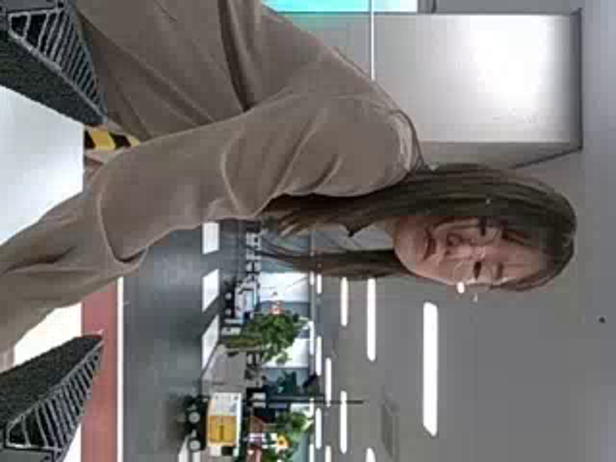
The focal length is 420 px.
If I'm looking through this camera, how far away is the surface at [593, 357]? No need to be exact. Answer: 220 centimetres
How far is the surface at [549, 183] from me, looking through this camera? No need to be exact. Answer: 251 centimetres
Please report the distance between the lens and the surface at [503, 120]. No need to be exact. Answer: 222 centimetres
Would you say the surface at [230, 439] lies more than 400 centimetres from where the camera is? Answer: yes
